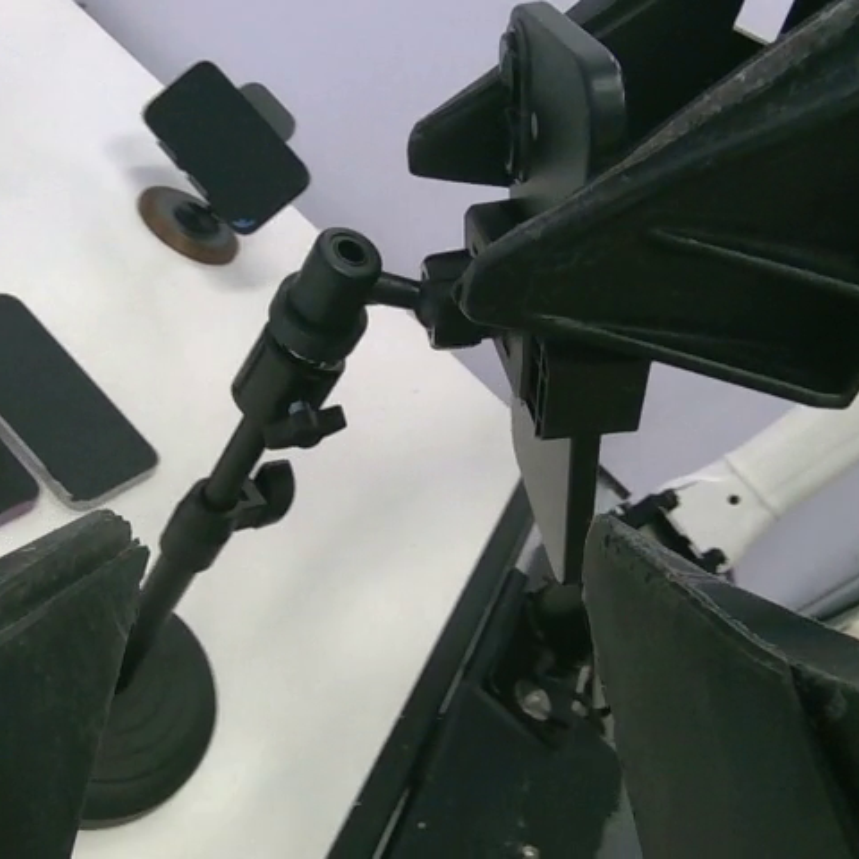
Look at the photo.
From the fingertips, the distance to the phone at pixel 548,126 comes to 0.096 meters.
